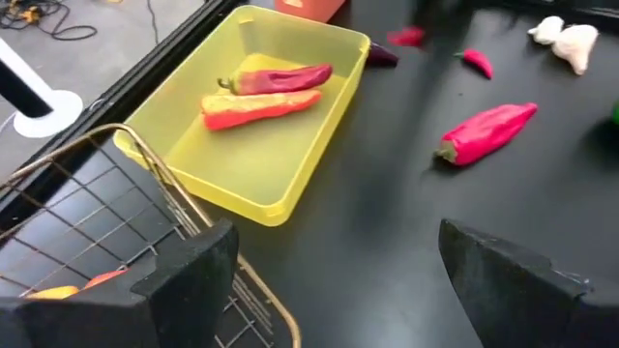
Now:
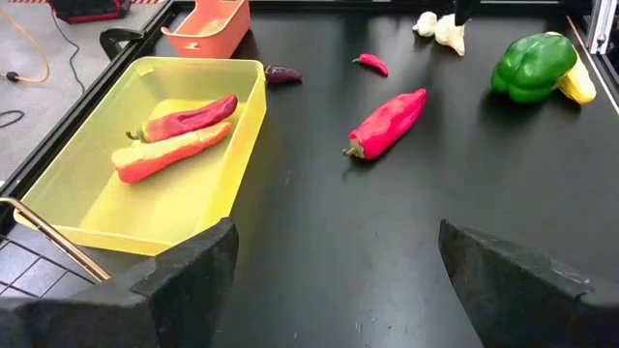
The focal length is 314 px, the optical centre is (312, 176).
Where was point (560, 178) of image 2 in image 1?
out of view
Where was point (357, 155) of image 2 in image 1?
[446, 158]
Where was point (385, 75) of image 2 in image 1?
[488, 78]
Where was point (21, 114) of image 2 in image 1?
[94, 31]
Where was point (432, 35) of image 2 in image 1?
[550, 44]
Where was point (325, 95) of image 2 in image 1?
[420, 84]
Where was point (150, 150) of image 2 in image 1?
[238, 102]
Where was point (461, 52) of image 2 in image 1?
[580, 71]
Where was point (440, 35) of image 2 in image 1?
[561, 46]
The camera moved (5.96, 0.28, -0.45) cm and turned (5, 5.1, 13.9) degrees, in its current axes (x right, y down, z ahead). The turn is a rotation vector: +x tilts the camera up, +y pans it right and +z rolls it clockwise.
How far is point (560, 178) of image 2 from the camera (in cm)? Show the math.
Match in image 1: out of view, so can't triangulate
Depth ≈ 34.1 cm
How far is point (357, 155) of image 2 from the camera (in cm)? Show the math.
Match in image 1: (446, 158)
Lens distortion: small
Without the rotation = (446, 158) rotated by (-5, -5.1, -13.9) degrees = (409, 158)
Shift in x = 409 - 357 = 52 px
Pixels from centre = 409 - 312 = 97 px
Depth = (focal length × move right - pixels from centre × move ahead) / shift = (314 × 5.96 - 97 × (-0.45)) / 52 = (1871.44 - (-43.65)) / 52 = 1915.09 / 52 = 36.8 cm
